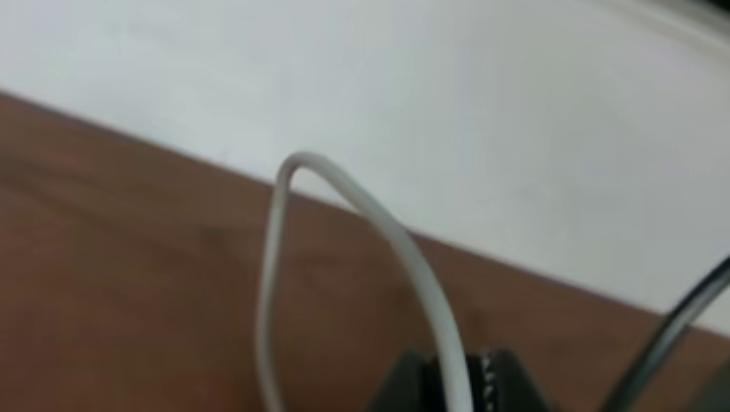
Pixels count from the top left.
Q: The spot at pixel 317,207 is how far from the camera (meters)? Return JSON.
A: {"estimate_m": 0.763}
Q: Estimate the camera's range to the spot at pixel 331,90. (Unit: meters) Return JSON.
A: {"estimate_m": 0.672}
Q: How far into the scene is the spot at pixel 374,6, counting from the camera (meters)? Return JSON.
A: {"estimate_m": 0.604}
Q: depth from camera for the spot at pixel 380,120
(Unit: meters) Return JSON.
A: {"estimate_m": 0.689}
